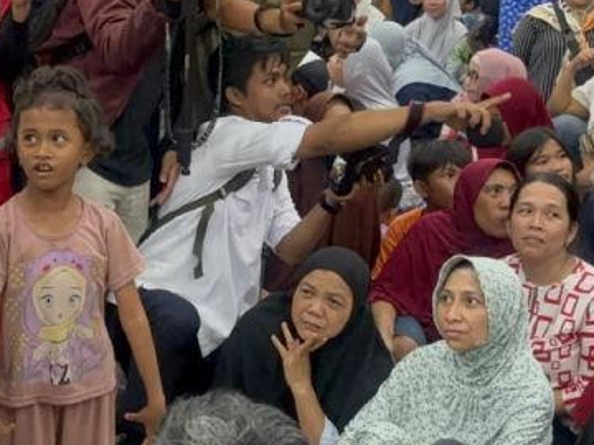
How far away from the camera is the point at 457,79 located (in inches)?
248

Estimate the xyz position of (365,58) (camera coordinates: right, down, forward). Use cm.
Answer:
(26, -63, 512)

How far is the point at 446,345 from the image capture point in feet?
10.1

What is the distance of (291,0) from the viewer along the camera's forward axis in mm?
3048

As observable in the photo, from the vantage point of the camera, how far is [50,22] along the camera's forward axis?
3.08m

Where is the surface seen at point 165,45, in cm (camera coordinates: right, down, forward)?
(-30, -41, 303)

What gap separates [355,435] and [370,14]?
11.0 feet

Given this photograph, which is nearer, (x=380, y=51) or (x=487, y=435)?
(x=487, y=435)

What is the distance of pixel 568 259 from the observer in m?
3.46

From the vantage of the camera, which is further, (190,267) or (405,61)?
(405,61)

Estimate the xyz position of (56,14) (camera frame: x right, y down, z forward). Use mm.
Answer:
(-572, -499, 3110)

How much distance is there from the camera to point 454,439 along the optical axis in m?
3.00

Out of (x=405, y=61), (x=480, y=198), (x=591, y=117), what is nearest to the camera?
(x=480, y=198)

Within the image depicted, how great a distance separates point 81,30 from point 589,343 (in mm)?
1466

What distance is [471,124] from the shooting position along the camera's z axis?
3.34 meters

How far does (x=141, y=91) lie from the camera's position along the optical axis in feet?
10.6

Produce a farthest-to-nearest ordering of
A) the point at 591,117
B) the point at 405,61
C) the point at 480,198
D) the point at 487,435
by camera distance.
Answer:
the point at 405,61
the point at 591,117
the point at 480,198
the point at 487,435

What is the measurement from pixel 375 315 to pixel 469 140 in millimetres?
803

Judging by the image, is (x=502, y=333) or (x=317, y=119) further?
(x=317, y=119)

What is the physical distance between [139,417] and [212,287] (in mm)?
636

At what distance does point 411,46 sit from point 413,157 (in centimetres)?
205

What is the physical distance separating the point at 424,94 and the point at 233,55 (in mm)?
2374

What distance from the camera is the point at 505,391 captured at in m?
2.98
